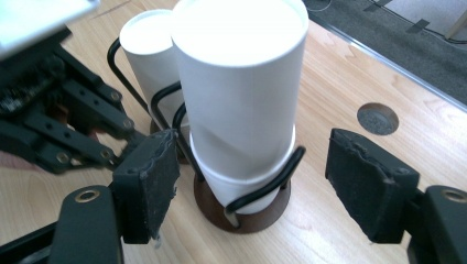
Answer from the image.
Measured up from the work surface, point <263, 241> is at 0 millimeters.
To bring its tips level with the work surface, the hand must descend 169 millimeters.
